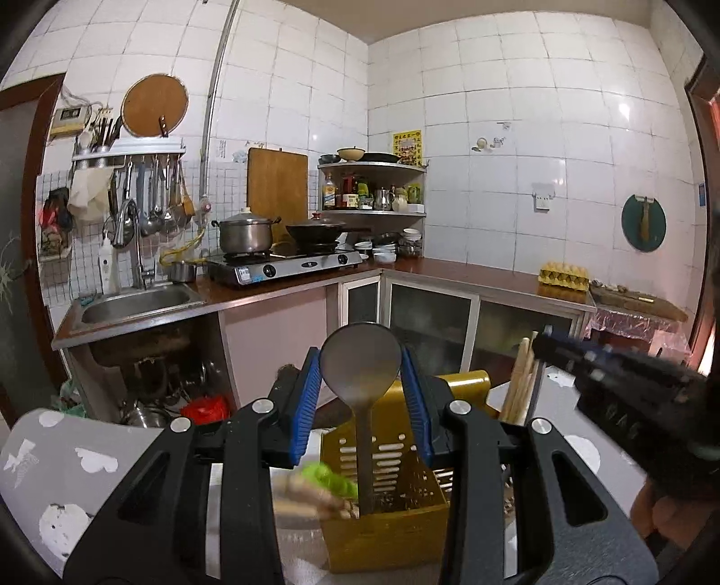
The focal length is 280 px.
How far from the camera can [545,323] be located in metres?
1.022

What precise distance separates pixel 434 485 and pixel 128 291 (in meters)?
1.321

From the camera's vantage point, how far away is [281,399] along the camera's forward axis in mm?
82

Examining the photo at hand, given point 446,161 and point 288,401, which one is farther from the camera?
point 446,161

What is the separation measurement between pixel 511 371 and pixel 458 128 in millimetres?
1560

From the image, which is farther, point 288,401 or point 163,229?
point 163,229

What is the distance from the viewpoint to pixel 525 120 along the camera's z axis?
1288 mm

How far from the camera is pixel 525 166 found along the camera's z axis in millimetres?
1376

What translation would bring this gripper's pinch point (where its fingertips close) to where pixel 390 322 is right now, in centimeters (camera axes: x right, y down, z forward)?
(17.1, 16.4, 141.9)

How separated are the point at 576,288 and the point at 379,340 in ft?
4.760

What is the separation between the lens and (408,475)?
0.193m

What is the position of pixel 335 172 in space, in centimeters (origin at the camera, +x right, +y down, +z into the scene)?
(-16.4, -78.5, 178.9)

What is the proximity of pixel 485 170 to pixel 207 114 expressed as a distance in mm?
1694

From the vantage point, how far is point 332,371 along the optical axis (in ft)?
0.376

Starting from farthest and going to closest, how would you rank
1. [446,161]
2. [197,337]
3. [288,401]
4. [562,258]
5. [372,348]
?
[446,161] → [562,258] → [197,337] → [372,348] → [288,401]

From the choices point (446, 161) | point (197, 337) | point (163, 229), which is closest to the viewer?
point (197, 337)

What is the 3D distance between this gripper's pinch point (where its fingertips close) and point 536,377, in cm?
14.8

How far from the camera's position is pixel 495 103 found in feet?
4.536

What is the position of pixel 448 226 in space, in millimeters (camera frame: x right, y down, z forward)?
(605, -413, 1810)

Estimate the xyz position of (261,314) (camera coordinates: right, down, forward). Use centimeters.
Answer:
(-38.5, 10.7, 103.9)

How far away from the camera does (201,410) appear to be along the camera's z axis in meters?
0.914

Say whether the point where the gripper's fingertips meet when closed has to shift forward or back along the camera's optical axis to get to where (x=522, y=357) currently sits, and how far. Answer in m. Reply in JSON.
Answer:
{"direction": "forward", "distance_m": 0.061}

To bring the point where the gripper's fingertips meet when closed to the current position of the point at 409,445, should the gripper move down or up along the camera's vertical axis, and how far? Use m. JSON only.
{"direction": "down", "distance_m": 0.092}

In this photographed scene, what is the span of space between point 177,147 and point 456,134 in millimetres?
1696

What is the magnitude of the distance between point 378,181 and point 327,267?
0.950 meters

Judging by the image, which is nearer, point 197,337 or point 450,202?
point 197,337

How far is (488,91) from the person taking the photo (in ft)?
4.541
